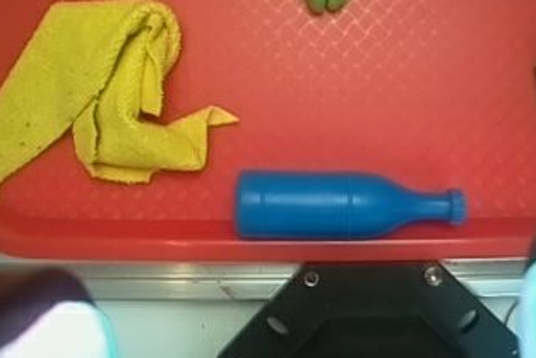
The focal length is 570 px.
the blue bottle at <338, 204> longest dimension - 112 millimetres.
